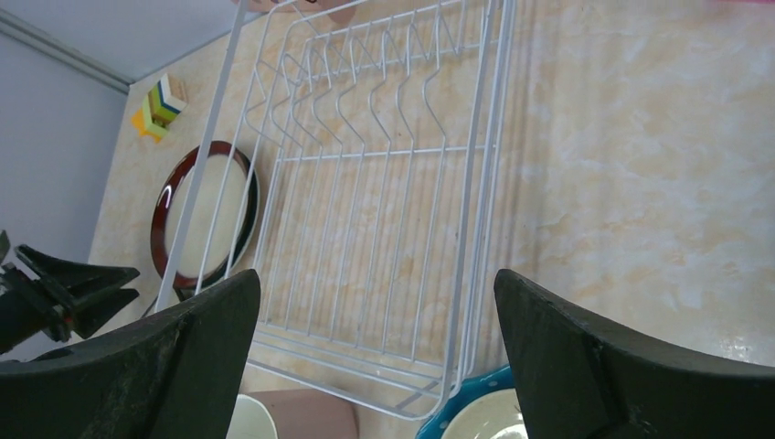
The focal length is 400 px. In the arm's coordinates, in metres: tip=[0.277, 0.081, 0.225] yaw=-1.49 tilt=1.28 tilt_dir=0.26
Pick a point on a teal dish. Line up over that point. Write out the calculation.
Teal dish: at (496, 380)
Spot straight below the gripper: (514, 327)
Gap right in the image: about -0.012 m
Gap up in the image: about -0.040 m
Image right, in the arm's axes = (cos(yaw), sin(yaw)) = (cos(-1.49), sin(-1.49)) = (0.081, -0.997)
Image up, in the arm's axes = (-sin(yaw), cos(yaw)) = (0.997, 0.081)
Move = gap right * image right + gap up * image up = -0.012 * (0.081, -0.997) + (-0.040) * (0.997, 0.081) = (-0.041, 0.009) m
Target = tip + move = (0.277, 0.081) + (-0.041, 0.009) = (0.236, 0.090) m
Distance to move = sqrt((-0.041)^2 + 0.009^2) = 0.042 m
Lined up already (within 0.02 m)? 0.042 >= 0.02, so no
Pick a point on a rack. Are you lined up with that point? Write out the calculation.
Rack: at (343, 333)
Spot straight below the gripper: (514, 327)
Gap right in the image: about -0.172 m
Gap up in the image: about 0.003 m
Image right, in the arm's axes = (cos(yaw), sin(yaw)) = (cos(-1.49), sin(-1.49)) = (0.081, -0.997)
Image up, in the arm's axes = (-sin(yaw), cos(yaw)) = (0.997, 0.081)
Move = gap right * image right + gap up * image up = -0.172 * (0.081, -0.997) + 0.003 * (0.997, 0.081) = (-0.011, 0.172) m
Target = tip + move = (0.277, 0.081) + (-0.011, 0.172) = (0.266, 0.253) m
Distance to move = sqrt((-0.011)^2 + 0.172^2) = 0.172 m
Lined up (within 0.02 m)? 0.172 >= 0.02, so no
